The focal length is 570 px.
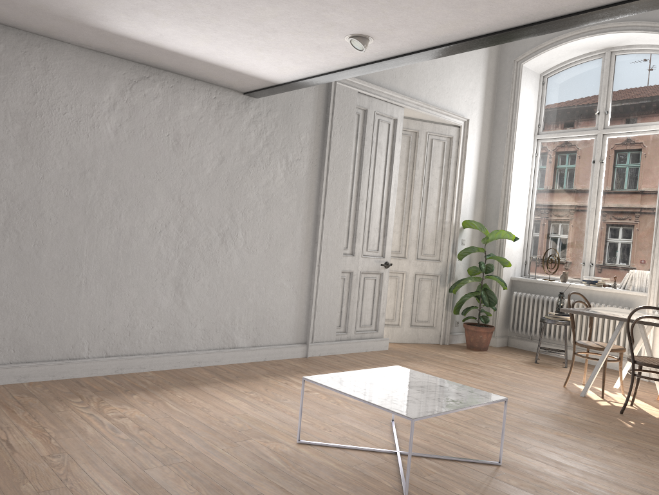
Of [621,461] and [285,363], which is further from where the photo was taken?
[285,363]

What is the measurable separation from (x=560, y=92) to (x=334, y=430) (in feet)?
19.7

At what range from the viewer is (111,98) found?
4.37 meters

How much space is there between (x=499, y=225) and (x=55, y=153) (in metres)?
5.50

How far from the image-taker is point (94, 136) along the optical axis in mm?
4315

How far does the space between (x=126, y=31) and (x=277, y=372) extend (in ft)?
9.77

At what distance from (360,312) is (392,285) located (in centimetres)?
91

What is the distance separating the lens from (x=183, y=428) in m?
3.45

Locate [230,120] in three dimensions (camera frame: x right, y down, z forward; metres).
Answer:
(-0.88, -1.17, 5.08)

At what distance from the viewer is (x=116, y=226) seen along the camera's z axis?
447cm

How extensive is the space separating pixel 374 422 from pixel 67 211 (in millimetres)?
2700

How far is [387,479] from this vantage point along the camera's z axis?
2970mm

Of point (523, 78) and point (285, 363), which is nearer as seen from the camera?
point (285, 363)

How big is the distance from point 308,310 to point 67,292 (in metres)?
2.38

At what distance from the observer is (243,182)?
5219 mm

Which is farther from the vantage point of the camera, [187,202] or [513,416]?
[187,202]

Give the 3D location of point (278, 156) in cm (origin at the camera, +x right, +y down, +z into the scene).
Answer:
(-48, -92, 546)

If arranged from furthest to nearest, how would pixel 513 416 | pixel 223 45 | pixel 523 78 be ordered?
pixel 523 78 → pixel 513 416 → pixel 223 45

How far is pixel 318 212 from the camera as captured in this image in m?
5.82

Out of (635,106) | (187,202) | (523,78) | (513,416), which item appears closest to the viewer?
(513,416)

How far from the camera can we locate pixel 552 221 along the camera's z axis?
762 centimetres

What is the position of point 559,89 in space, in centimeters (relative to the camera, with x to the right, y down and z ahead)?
(308, -218, 765)

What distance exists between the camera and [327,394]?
4511mm
